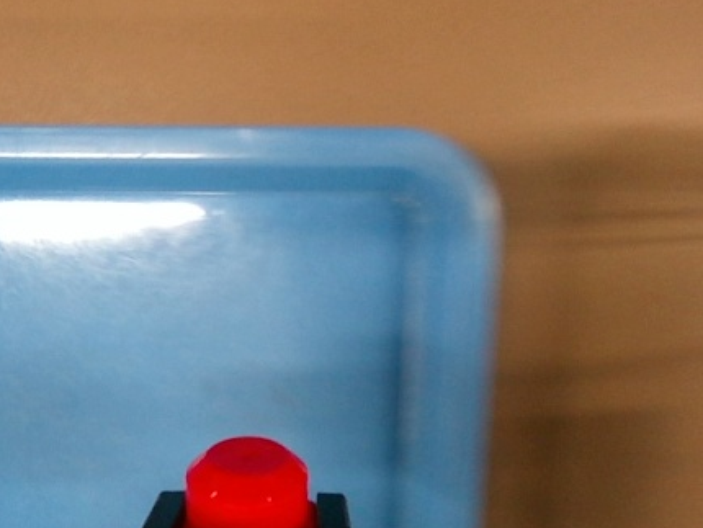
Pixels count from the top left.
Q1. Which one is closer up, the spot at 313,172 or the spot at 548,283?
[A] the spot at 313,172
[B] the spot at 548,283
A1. [A] the spot at 313,172

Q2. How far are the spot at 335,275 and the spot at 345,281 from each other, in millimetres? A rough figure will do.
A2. 5 millimeters

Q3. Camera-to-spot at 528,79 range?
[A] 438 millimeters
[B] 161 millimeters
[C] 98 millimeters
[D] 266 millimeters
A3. [D] 266 millimeters

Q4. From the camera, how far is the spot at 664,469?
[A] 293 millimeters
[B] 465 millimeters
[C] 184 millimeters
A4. [A] 293 millimeters

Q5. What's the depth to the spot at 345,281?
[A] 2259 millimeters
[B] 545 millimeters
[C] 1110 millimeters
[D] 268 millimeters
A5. [D] 268 millimeters

